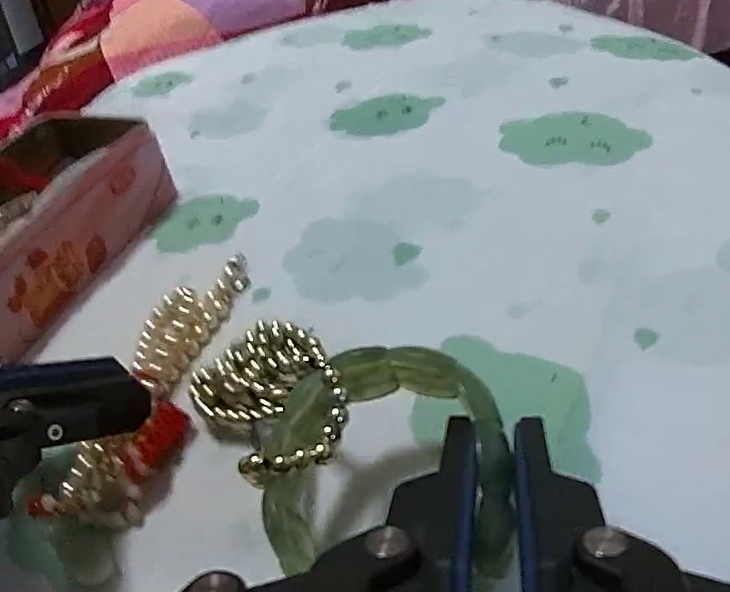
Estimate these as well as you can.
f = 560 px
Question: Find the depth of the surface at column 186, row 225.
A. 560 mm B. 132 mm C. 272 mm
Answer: C

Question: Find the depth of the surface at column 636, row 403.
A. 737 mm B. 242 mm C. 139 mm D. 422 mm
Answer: C

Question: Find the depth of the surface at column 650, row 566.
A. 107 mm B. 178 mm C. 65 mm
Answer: C

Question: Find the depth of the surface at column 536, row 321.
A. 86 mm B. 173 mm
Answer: B

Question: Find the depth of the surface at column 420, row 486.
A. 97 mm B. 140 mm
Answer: A

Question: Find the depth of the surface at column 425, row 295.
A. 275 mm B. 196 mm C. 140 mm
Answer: B

